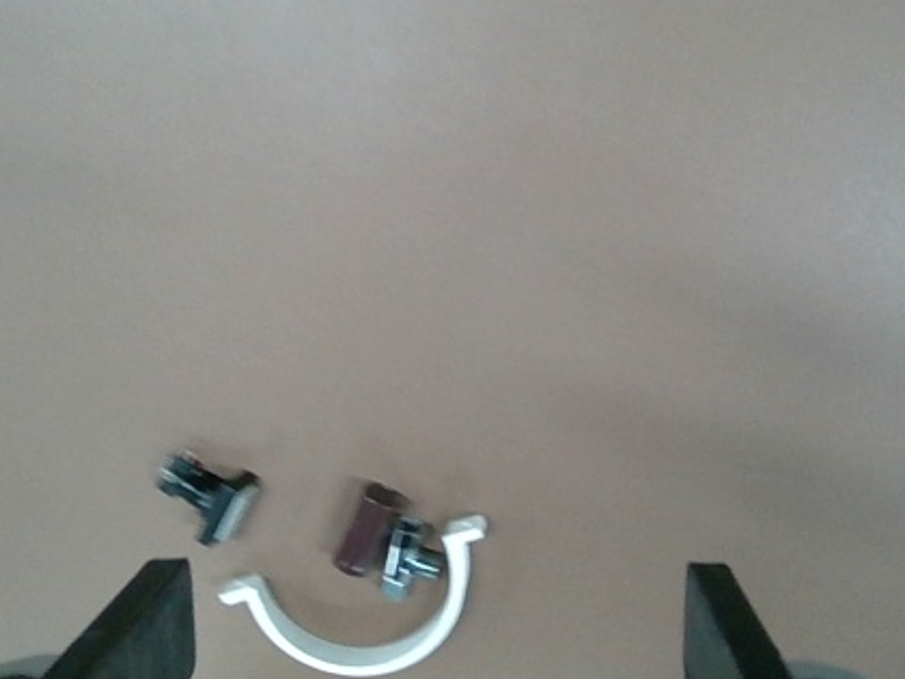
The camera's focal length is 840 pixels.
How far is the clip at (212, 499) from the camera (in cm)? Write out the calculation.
Physical size ≈ 7.0 cm
Endpoints: (159, 469), (244, 518)
Size in the image = √((244 - 159)² + (518 - 469)²) = 98 px
Depth = focal length · physical size / size in the image = 840 · 7.0 / 98 = 60.0 cm
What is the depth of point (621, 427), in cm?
59.0
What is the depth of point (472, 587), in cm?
61.6
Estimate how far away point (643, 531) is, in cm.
60.2
